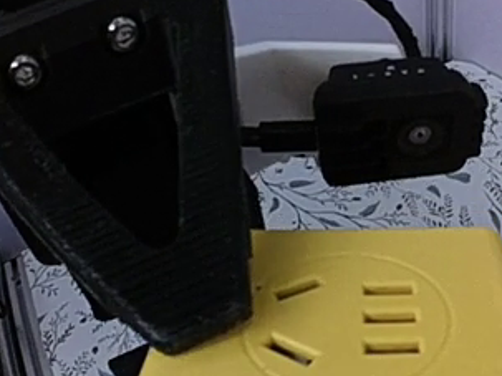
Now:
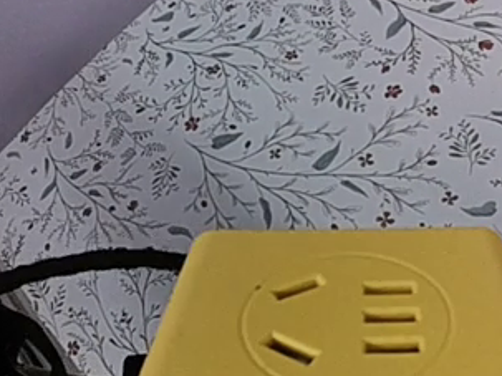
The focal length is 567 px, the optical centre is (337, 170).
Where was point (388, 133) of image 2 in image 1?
hidden
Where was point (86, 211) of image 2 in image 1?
hidden
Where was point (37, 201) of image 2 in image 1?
hidden
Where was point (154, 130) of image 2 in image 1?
hidden
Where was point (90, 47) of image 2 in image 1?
hidden
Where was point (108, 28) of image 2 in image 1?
hidden
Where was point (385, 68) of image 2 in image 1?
hidden
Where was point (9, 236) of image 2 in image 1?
[57, 319]
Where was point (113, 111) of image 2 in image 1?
hidden
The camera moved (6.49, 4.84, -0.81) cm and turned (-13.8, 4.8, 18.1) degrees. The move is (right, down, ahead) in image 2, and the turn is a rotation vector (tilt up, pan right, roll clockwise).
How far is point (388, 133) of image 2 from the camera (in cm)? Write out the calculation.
Same point in image 1: hidden, so can't triangulate
Estimated depth ≈ 50.1 cm
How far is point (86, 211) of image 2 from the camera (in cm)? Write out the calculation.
Same point in image 1: hidden, so can't triangulate
Estimated depth ≈ 54.1 cm
